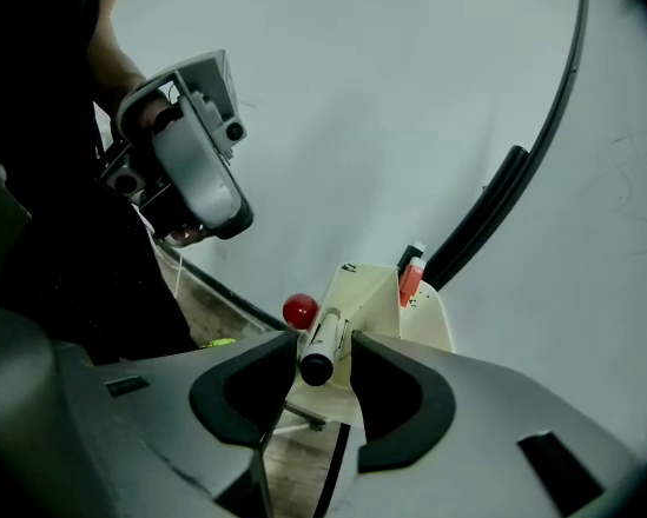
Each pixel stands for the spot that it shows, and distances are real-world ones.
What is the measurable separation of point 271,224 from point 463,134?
68.9cm

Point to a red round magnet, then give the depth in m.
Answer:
(298, 311), 0.150 m

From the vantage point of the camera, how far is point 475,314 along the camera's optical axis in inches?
4.21

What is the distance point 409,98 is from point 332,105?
0.214m

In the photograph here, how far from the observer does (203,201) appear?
7.0 cm

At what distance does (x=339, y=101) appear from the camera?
388 mm

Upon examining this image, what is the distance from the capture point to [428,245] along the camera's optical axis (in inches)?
20.44

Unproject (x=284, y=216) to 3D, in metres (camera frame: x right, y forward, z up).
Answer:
(-0.141, 0.619, 0.154)

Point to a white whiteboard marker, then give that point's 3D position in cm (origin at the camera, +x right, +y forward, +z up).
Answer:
(318, 357), at (-0.3, 9.8, -5.7)

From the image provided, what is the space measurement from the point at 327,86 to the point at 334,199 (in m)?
0.344

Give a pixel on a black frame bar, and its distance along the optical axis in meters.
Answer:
(490, 207), 0.123 meters

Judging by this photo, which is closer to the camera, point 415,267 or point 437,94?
point 415,267

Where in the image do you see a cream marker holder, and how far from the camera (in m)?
[367,296], 0.183 m

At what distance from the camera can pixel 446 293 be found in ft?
0.506

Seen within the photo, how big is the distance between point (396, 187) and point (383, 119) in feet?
0.646

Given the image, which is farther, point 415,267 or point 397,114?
point 397,114

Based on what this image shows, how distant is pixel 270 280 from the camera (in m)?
0.807

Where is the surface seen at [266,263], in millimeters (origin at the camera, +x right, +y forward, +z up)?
(-246, 757, -20)

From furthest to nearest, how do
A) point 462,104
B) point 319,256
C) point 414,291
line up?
point 319,256
point 462,104
point 414,291

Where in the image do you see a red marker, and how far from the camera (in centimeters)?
(410, 278), 14.0 centimeters

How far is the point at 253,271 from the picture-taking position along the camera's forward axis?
2.652ft

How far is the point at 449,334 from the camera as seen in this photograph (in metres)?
0.120
